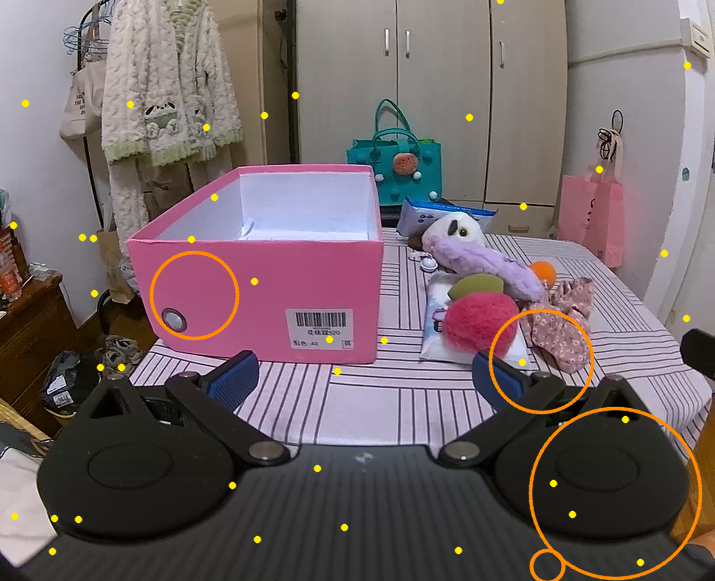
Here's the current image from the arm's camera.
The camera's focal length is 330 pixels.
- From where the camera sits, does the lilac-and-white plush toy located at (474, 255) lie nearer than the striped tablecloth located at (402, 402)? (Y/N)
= N
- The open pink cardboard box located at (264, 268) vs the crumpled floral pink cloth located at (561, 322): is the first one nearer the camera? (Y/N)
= Y
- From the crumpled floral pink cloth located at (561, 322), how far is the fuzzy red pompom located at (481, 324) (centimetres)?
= 9.7
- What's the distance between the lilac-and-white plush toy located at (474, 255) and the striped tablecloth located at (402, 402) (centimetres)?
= 15.7
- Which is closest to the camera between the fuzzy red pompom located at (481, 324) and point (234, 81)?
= fuzzy red pompom located at (481, 324)
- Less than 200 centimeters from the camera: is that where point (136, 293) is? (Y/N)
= Y
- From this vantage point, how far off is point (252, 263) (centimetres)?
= 22.5
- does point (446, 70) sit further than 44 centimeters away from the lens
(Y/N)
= Y
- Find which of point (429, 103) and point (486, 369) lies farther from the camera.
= point (429, 103)
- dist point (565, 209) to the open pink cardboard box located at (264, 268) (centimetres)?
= 117.5
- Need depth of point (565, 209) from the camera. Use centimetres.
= 104.3
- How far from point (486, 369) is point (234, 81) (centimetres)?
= 139.8
